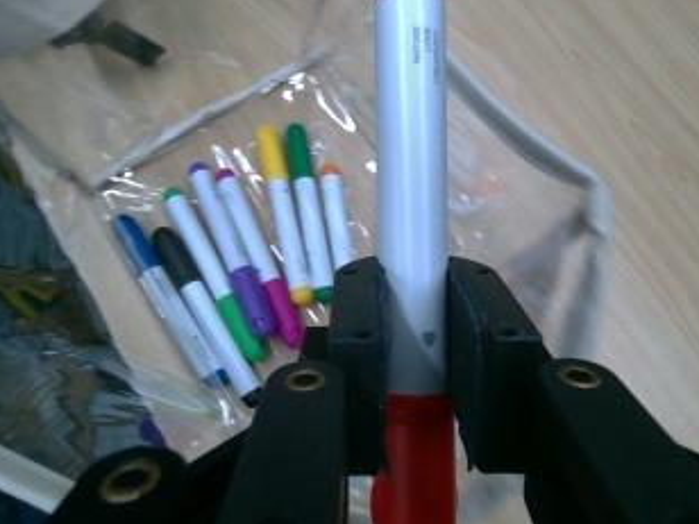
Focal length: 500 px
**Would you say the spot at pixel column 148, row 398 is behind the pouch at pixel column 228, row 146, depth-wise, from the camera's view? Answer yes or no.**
no

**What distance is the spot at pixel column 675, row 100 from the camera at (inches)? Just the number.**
15

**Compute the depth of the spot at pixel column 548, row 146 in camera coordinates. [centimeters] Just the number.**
37

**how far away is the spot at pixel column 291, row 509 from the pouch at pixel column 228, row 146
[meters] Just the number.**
0.34

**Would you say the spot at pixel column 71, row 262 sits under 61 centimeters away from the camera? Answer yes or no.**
yes

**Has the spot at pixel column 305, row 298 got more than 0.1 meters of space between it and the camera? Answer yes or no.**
yes

